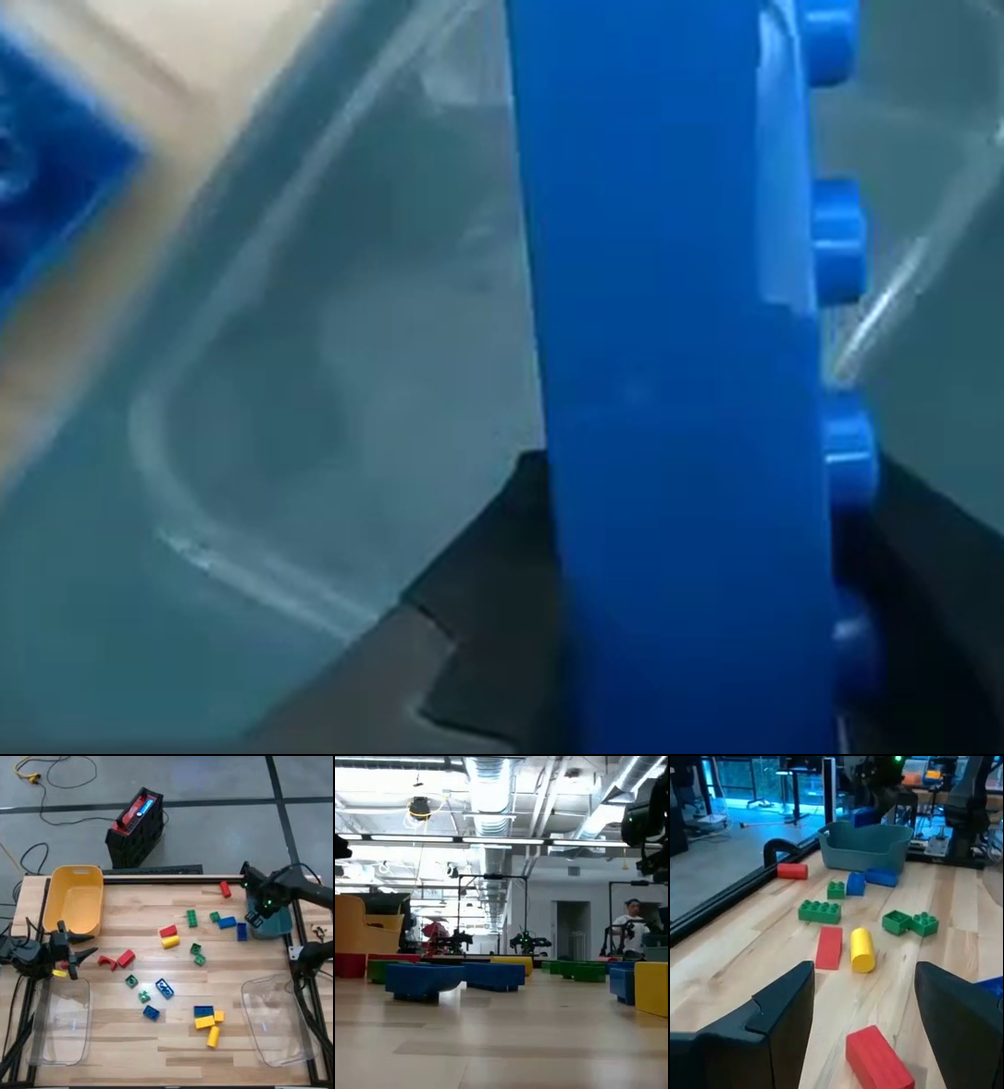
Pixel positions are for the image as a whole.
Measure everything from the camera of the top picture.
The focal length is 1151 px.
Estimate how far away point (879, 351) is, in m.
0.233
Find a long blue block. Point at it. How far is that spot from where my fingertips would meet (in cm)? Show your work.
Where the fingertips would meet: at (676, 509), depth ≈ 10.9 cm
Long blue block: at (652, 345), depth ≈ 7.7 cm
Ahead = object depth - fingertip depth = 7.7 - 10.9 = -3.2 cm
Right of the fingertips ≈ -0.5 cm
Down from the fingertips ≈ -1.6 cm
Distance = √(ahead² + right² + down²) = √((-3.2)² + (-0.5)² + (-1.6)²) = 3.6 cm
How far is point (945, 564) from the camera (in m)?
0.079
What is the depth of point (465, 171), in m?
0.204
